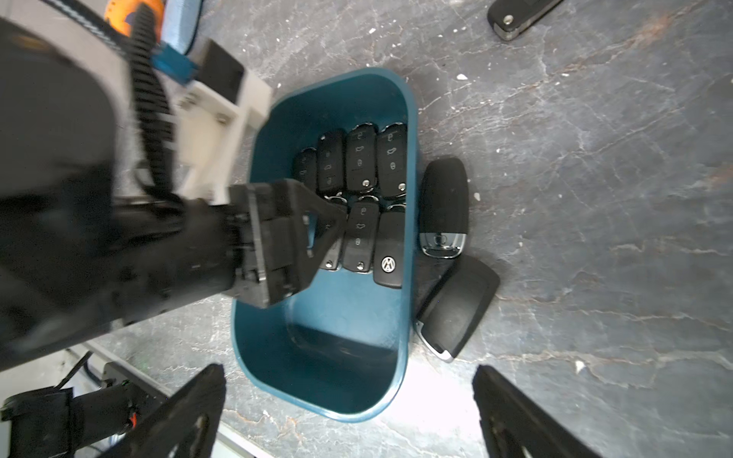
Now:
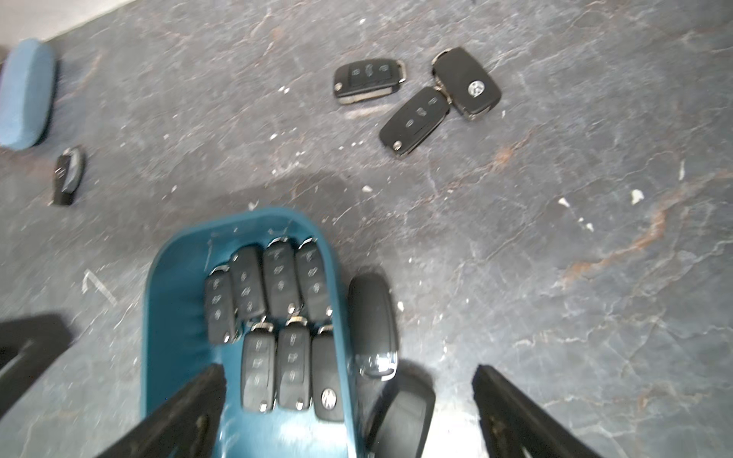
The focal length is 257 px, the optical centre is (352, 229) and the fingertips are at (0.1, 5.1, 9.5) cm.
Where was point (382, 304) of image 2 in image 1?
[459, 187]
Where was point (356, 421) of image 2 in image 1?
[413, 290]
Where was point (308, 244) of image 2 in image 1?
[391, 127]
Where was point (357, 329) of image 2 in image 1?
[428, 209]
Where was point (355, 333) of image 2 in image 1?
[424, 213]
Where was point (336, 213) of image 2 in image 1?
[423, 103]
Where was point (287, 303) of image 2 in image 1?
[363, 179]
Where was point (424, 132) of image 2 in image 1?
[545, 6]
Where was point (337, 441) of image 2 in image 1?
[392, 303]
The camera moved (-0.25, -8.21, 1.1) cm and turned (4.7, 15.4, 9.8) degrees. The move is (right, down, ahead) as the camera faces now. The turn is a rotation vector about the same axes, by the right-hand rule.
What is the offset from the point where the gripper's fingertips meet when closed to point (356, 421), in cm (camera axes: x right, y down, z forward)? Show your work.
Same point in image 1: (413, 290)
Lens distortion: small
Corrected for the turn = (413, 290) rotated by (-4.7, -15.4, -9.8) degrees = (355, 305)
Shift in y = 305 - 421 = -116 px
Pixels from centre = 305 - 229 = 76 px
Depth = (focal length * move down - pixels from centre * move ahead) / shift = (257 * (-8.21) - 76 * 1.1) / (-116) = (-2109.97 - 83.6) / (-116) = -2193.57 / (-116) = 18.9 cm
Right of the camera: about 0.3 cm
Down from the camera: about 13.2 cm
From the fingertips = (right, down, depth) - fingertips = (0.3, 13.2, 18.9) - (0.1, 5.1, 9.5) = (0.2, 8.1, 9.4) cm
Is that point where the fingertips would close? no
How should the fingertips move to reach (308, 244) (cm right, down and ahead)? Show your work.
Same point in image 1: (391, 127)
Lens distortion: small, but non-square pixels can throw off triangulation
Estimated depth: about 23.6 cm
Right of the camera = (x - centre x) * depth / focal length = (308 - 352) * 23.6 / 257 = -4.0 cm
Down from the camera = (y - centre y) * depth / focal length = (244 - 229) * 23.6 / 257 = 1.4 cm
From the fingertips = (right, down, depth) - fingertips = (-4.0, 1.4, 23.6) - (0.1, 5.1, 9.5) = (-4.1, -3.7, 14.1) cm
Is that point where the fingertips would close? no
